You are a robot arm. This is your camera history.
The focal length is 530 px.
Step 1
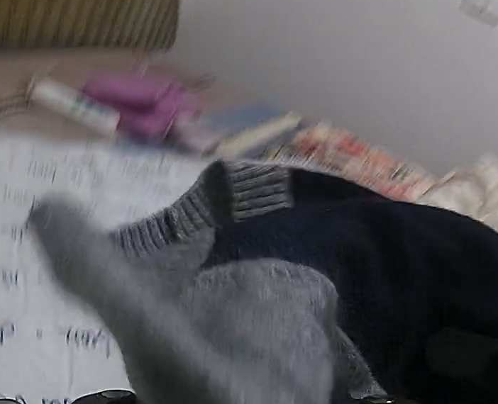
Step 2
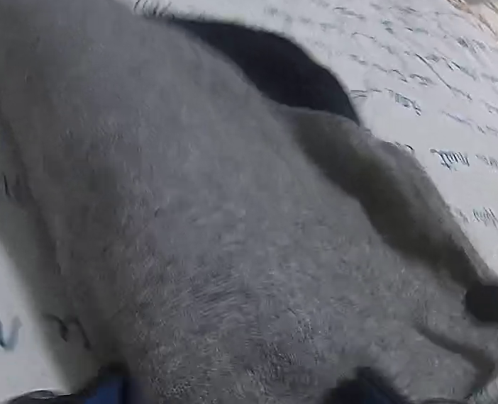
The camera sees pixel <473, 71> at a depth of 0.65 m.
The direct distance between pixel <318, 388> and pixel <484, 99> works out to 0.57 m.
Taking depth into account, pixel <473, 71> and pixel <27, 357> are 0.67 m apart.
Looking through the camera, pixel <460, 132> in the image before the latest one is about 2.04 m away.
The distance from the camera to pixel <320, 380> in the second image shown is 0.13 m.
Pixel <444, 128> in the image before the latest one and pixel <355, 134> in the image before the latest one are 0.37 m apart.
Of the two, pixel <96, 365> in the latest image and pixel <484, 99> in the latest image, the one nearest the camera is pixel <96, 365> in the latest image.
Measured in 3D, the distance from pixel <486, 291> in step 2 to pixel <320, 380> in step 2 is 0.11 m.
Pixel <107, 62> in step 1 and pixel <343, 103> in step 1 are 1.02 m apart.
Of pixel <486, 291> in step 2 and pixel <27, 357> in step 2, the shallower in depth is pixel <27, 357> in step 2.
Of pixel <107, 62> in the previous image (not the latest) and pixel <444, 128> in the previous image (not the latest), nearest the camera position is pixel <107, 62> in the previous image (not the latest).
